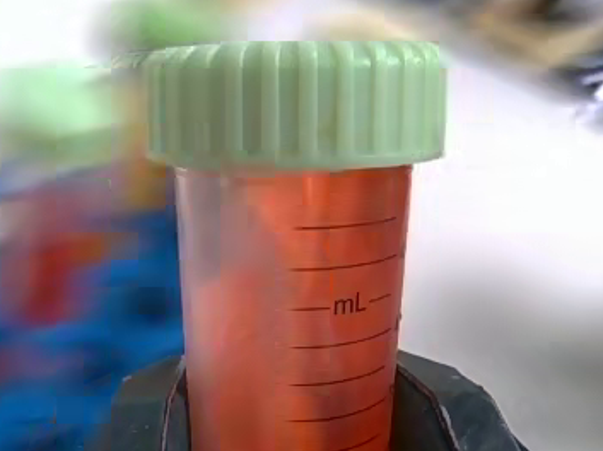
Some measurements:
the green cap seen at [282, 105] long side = 31 millimeters
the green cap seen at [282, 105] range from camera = 65 millimeters
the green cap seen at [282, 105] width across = 12 millimeters
